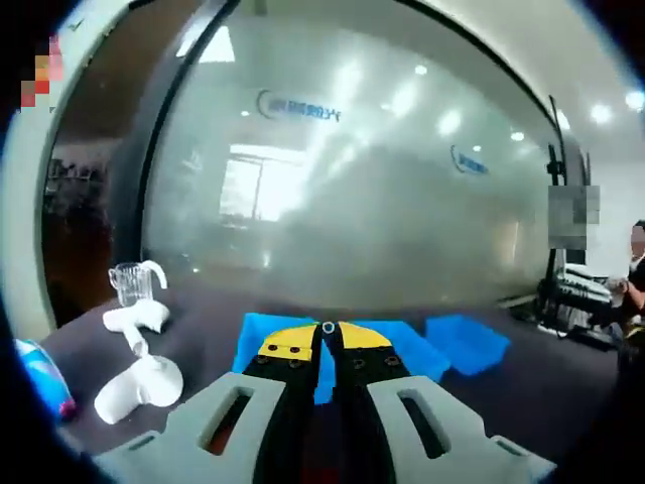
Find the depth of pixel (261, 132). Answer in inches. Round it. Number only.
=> 20
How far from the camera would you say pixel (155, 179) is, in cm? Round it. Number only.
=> 44
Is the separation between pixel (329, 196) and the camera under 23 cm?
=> no
